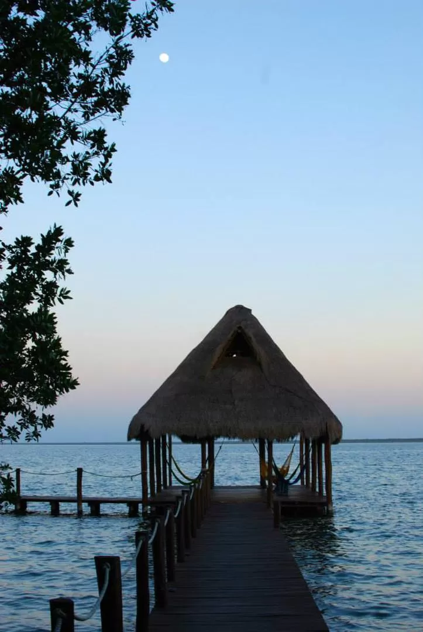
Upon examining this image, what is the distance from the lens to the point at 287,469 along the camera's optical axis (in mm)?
22500

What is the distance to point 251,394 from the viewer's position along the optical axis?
21.0 metres

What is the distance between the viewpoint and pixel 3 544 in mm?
21594

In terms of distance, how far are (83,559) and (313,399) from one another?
24.4 feet

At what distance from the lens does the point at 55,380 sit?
24.7ft

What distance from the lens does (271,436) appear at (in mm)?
19953

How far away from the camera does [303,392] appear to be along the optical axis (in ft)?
69.5

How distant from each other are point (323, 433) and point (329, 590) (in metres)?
6.54

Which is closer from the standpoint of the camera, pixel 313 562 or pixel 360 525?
pixel 313 562

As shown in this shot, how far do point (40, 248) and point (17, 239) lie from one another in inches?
9.9

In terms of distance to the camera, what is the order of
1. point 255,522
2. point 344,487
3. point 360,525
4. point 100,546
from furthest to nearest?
1. point 344,487
2. point 360,525
3. point 100,546
4. point 255,522

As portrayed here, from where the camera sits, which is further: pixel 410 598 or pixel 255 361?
pixel 255 361

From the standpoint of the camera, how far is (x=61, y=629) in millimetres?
4715

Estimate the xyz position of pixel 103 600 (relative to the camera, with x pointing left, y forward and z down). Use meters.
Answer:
(0.88, 6.19, 2.32)

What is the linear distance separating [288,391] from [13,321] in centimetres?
1461

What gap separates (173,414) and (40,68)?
44.5 feet

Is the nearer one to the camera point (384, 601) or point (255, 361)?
point (384, 601)

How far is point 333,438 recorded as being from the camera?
823 inches

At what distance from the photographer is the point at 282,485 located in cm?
2158

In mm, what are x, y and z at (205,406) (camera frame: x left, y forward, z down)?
(174, 20562, 2445)

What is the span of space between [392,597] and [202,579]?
5876mm

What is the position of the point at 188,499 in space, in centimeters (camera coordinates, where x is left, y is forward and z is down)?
(38, 1246, 301)

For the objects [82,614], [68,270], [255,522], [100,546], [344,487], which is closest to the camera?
[68,270]
